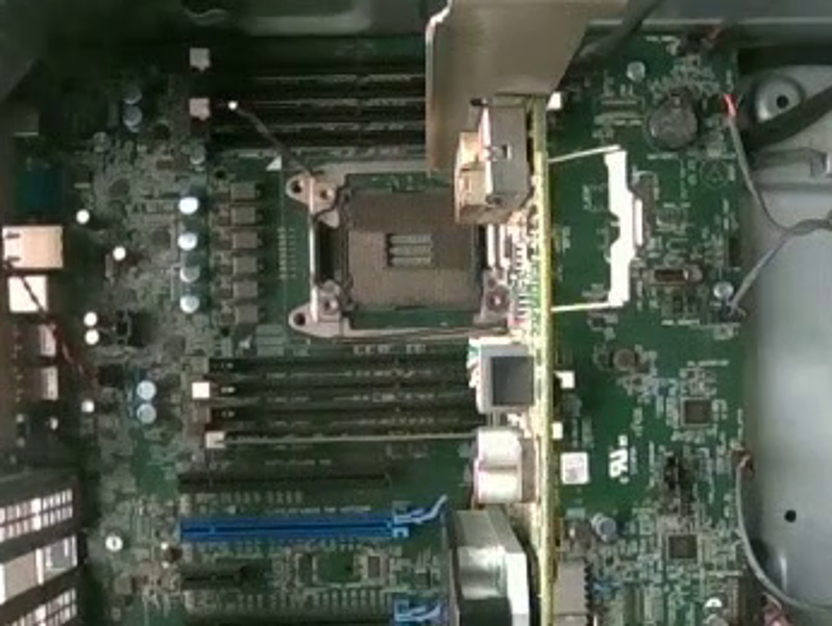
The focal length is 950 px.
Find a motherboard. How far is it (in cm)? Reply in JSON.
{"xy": [308, 367], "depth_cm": 40.2}
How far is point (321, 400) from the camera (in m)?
0.40
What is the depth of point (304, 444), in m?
0.40
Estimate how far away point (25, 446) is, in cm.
38.0
